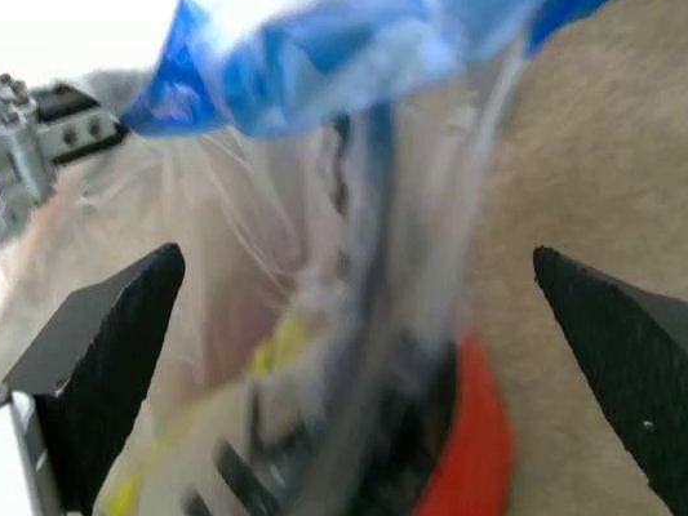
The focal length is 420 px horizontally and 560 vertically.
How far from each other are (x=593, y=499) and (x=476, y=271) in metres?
0.155

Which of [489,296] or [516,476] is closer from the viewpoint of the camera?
[516,476]

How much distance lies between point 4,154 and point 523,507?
1.136 ft

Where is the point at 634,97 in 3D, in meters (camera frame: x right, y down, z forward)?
(0.243, -0.101, 0.365)

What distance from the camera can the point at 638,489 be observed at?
0.283 meters

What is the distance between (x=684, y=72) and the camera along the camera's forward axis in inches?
13.83

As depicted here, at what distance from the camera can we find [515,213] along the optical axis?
388mm

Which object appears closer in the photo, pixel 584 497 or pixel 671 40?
pixel 584 497

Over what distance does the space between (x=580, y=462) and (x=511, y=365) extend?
6.8 cm

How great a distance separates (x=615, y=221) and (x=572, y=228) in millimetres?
29

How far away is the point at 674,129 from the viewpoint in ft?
1.122

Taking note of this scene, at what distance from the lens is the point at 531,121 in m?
0.409

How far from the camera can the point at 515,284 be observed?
0.368m

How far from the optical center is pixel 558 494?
303mm

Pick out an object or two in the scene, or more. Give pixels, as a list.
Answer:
- garbage bag (331, 54)

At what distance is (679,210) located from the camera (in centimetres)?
32.3

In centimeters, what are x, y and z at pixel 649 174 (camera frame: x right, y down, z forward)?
(23.7, -4.9, 34.1)
